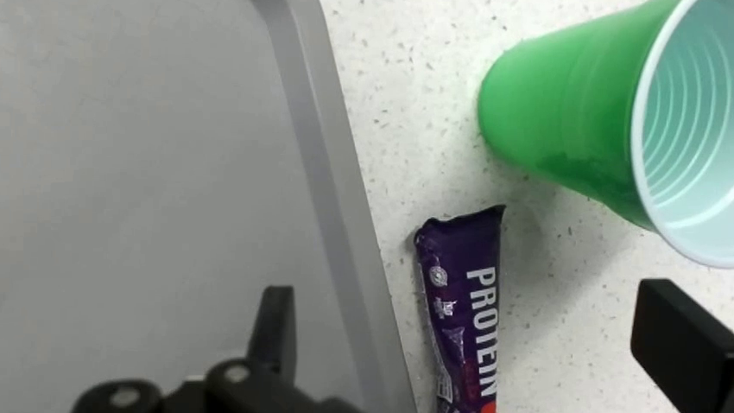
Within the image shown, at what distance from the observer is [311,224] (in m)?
0.27

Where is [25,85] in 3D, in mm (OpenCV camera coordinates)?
(-124, -44, 227)

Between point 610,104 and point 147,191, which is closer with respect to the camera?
point 610,104

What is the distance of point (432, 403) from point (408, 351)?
3.2cm

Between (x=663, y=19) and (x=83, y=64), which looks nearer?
(x=663, y=19)

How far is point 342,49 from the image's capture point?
0.872ft

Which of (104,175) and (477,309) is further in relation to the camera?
(477,309)

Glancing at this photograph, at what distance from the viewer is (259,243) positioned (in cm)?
26.6

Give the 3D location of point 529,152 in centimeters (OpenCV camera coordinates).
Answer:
(6.4, -2.1, 25.4)

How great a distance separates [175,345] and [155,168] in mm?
75

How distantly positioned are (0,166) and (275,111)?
0.10 meters

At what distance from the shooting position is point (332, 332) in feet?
0.94

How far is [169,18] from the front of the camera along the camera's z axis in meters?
0.24

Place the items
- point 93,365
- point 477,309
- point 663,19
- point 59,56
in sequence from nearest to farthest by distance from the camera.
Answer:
1. point 663,19
2. point 59,56
3. point 93,365
4. point 477,309

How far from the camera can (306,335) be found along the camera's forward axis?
0.28 meters

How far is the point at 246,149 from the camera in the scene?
25.7 cm

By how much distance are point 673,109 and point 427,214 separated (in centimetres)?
11.0

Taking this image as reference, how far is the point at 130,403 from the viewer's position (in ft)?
0.33

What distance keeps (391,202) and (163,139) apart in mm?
102

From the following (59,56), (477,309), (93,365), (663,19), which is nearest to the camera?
(663,19)

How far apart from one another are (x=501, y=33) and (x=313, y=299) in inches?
5.74

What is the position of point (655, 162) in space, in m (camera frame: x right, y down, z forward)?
(0.119, -0.018, 0.265)

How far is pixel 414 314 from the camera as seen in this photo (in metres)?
0.30
